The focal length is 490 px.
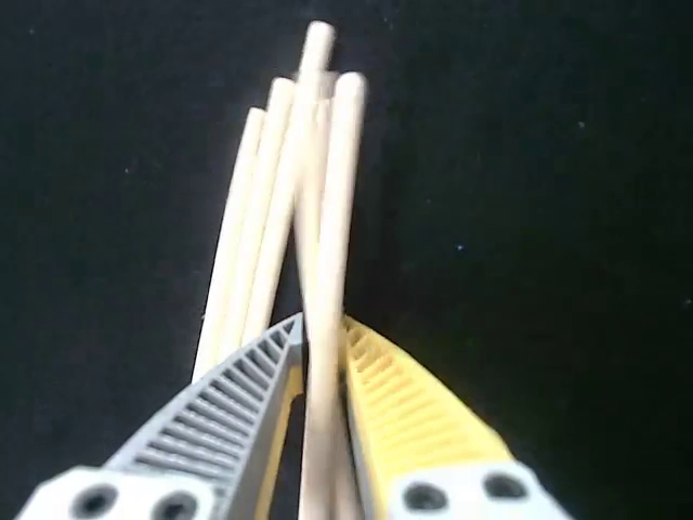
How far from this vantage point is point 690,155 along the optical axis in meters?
0.113

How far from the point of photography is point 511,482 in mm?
76

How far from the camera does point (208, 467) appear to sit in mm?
81
